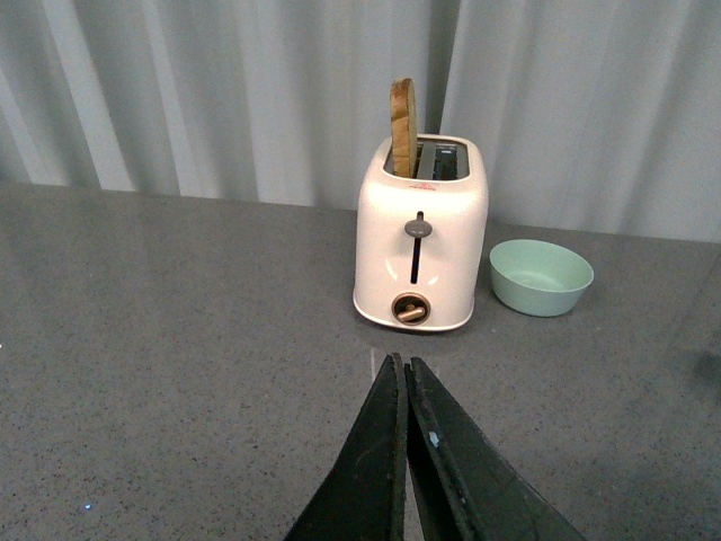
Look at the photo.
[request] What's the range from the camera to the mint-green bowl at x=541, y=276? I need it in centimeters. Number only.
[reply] 58.6
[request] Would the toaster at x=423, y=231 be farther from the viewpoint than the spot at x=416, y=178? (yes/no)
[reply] no
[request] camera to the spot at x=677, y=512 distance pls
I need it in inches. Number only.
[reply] 12.6
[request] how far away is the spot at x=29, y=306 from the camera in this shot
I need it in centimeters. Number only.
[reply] 52.7
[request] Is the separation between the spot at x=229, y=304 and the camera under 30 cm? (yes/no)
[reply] no
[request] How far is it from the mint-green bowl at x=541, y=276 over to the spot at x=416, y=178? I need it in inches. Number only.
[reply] 9.5
